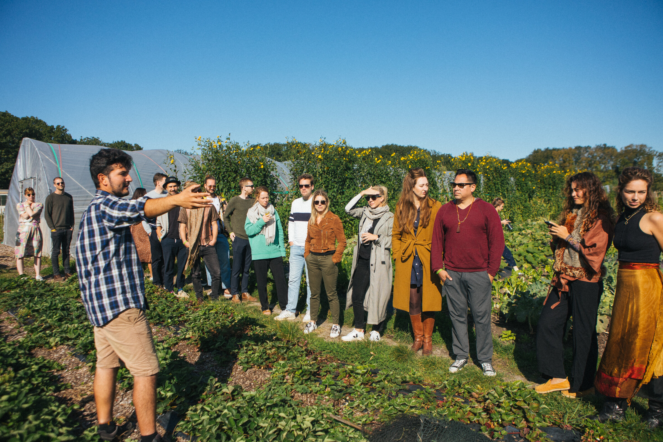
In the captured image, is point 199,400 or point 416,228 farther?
point 416,228

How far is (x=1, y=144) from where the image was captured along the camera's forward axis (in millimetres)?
44699

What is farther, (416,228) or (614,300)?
(416,228)

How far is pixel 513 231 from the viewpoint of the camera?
433 inches

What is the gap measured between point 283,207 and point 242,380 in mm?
6355

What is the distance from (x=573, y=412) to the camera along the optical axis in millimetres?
2971

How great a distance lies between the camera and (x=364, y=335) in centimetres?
474

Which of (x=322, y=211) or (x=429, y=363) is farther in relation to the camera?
(x=322, y=211)

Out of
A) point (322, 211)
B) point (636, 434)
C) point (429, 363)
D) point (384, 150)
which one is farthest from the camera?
point (384, 150)

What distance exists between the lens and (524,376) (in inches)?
149

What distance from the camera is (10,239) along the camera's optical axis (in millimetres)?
12365

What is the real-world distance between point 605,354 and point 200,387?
3.48 meters

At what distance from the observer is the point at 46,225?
11172 mm

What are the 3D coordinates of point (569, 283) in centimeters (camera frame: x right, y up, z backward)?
(222, -58, -331)

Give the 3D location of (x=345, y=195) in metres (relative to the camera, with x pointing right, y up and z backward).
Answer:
(0.41, 0.74, -10.58)

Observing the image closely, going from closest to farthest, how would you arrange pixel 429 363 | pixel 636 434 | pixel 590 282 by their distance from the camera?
pixel 636 434 → pixel 590 282 → pixel 429 363

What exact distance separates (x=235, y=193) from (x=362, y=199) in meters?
3.79

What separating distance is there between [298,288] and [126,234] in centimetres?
323

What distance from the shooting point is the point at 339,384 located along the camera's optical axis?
333 cm

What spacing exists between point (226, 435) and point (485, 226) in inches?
119

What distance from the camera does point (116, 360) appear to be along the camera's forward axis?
2.50m

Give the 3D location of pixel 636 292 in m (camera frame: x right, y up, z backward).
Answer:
(2.40, -0.57, -2.79)

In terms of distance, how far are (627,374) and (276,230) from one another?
4.51 m
